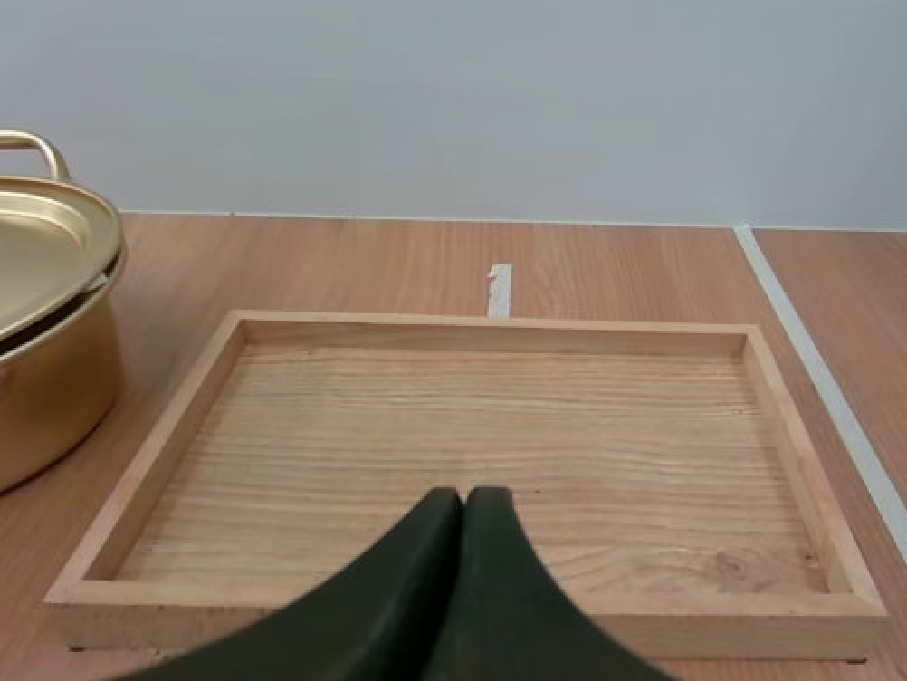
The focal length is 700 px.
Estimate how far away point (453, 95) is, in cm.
42.9
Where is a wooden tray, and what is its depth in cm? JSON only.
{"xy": [649, 446], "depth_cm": 29.9}
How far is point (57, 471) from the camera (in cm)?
28.4
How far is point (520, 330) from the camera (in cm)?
34.1
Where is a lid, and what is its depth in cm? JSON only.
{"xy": [42, 238], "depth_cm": 30.1}
